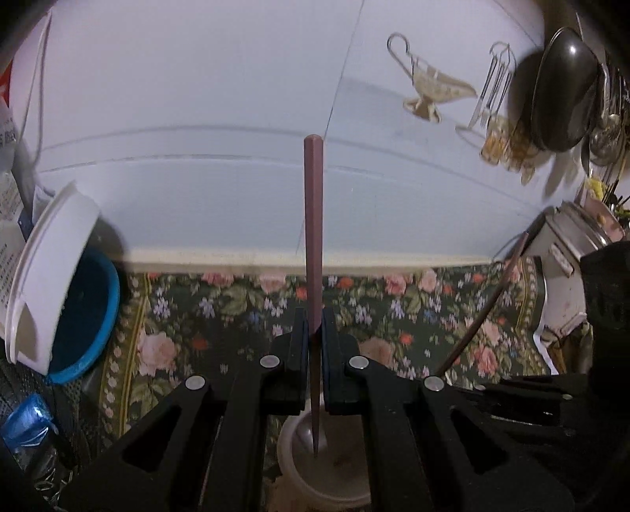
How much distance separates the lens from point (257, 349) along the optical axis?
0.829ft

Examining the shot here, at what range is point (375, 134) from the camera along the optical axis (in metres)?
0.221

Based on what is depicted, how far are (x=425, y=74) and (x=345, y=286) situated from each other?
0.951 feet

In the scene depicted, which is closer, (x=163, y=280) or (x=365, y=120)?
(x=365, y=120)

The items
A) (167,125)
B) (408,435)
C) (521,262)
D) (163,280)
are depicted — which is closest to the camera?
(408,435)

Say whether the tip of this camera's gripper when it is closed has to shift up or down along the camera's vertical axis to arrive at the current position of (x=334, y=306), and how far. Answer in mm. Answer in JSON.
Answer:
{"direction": "down", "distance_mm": 35}

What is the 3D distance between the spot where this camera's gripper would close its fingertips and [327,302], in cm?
19.6

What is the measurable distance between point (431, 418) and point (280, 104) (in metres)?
0.233

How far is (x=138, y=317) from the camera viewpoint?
0.746 feet

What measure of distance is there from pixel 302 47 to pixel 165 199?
203mm

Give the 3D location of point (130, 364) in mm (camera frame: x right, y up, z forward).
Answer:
(-204, -121, 187)

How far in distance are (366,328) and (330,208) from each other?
163mm

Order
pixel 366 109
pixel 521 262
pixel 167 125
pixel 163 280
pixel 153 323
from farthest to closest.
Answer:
1. pixel 521 262
2. pixel 163 280
3. pixel 153 323
4. pixel 366 109
5. pixel 167 125

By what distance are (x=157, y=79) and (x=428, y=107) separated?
0.883ft

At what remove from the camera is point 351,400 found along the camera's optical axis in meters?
0.064

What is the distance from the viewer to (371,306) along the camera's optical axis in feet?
1.094

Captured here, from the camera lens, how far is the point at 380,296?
34.9 centimetres

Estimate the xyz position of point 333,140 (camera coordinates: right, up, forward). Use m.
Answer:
(0.018, 0.112, 0.220)

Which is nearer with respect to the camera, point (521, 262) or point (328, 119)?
point (328, 119)

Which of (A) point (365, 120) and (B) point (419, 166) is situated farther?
(B) point (419, 166)

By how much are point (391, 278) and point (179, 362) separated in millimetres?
316

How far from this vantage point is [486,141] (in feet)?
0.792

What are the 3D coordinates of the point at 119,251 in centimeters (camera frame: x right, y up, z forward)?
(-26.0, 0.3, 24.2)

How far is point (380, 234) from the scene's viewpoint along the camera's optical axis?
32.3 centimetres

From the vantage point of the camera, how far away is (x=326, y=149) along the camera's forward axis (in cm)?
22.5

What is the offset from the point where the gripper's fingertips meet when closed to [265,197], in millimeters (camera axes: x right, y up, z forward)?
(-53, 95, 120)

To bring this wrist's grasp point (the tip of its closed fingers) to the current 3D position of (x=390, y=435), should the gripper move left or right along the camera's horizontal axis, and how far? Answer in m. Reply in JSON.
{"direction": "right", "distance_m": 0.019}
